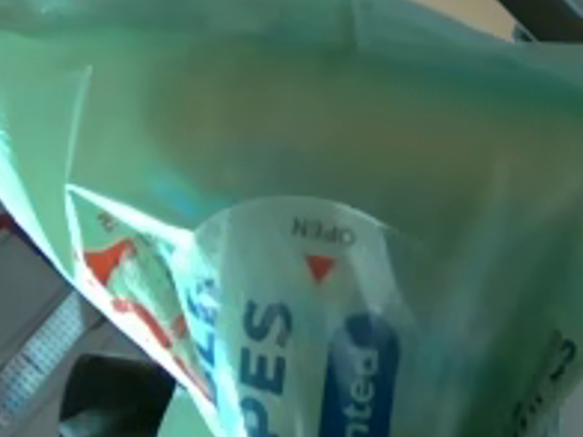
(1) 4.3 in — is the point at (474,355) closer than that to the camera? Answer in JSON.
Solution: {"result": true}
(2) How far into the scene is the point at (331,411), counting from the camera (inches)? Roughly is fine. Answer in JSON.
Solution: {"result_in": 3}
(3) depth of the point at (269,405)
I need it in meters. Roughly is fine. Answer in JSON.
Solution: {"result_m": 0.08}
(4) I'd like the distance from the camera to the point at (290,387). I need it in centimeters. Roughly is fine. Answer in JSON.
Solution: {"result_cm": 8}
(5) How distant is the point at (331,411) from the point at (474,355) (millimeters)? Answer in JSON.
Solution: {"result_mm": 13}
